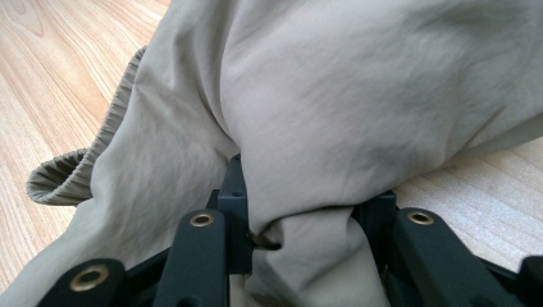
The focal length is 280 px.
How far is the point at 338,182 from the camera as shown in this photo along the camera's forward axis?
6.8 cm

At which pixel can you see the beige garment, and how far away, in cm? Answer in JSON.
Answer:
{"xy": [307, 236], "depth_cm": 6.7}

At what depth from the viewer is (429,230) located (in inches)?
2.54

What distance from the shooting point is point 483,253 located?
11.0cm

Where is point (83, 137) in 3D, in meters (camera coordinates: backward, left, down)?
(-0.176, 0.119, -0.010)

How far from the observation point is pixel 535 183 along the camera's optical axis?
0.383 feet

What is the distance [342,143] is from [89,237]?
8.3 cm

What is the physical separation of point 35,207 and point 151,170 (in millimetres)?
120

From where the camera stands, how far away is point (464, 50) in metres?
0.064

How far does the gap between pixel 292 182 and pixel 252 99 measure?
25mm

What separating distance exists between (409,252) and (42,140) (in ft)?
0.723

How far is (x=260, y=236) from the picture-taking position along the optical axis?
0.075m

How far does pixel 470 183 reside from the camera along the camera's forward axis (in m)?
0.122

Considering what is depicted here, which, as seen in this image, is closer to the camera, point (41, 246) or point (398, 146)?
point (398, 146)

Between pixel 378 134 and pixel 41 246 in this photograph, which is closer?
pixel 378 134

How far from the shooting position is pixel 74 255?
8.7 cm

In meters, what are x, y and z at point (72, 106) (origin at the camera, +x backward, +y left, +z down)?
(-0.190, 0.137, -0.032)

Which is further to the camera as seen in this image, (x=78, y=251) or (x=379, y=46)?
(x=78, y=251)
